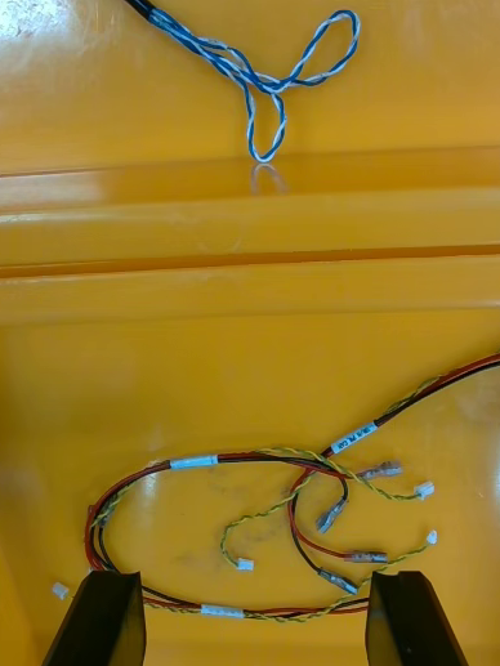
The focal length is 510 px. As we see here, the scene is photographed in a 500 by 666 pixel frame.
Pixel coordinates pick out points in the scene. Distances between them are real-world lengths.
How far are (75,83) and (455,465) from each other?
0.224 metres

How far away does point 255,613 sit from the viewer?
285mm

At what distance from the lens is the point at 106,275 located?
143 mm

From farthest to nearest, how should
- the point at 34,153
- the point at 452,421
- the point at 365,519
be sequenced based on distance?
the point at 365,519 → the point at 452,421 → the point at 34,153

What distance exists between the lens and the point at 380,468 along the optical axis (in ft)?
0.777

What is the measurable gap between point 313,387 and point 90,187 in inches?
4.75

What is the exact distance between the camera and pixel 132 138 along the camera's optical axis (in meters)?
0.188

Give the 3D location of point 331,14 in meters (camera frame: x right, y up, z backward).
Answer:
(0.027, 0.104, -0.166)

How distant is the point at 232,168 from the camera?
180 mm

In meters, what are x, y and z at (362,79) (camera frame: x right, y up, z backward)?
(0.038, 0.087, -0.173)

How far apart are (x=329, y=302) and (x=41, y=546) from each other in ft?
0.761

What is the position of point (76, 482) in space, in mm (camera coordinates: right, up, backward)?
(-88, -76, -257)

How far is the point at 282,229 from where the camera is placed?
0.134 meters

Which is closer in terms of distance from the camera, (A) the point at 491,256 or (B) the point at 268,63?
(A) the point at 491,256

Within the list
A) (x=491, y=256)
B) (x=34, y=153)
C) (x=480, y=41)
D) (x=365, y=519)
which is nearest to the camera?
(x=491, y=256)

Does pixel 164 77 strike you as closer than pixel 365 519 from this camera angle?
Yes

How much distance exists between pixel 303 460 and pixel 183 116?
0.513 ft

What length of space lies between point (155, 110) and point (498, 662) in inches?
13.38

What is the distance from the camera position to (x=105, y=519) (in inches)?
10.43

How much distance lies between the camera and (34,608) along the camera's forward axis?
30.1cm

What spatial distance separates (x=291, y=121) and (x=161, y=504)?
7.44 inches

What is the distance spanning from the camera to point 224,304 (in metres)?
0.144

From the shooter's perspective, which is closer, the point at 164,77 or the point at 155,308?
the point at 155,308
